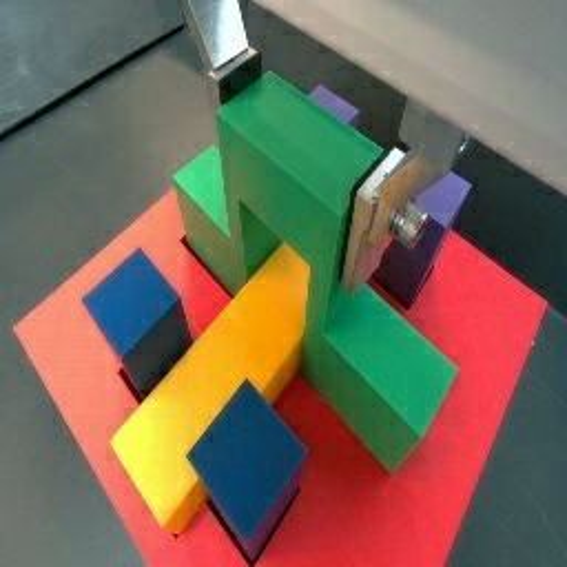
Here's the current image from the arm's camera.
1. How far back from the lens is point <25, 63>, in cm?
35.4cm
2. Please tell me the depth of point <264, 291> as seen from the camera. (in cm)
18.0cm
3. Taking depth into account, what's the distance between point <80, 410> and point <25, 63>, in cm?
32.2cm
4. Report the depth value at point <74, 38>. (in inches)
14.8in
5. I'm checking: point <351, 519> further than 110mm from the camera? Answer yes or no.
yes
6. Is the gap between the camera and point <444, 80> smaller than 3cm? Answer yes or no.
no
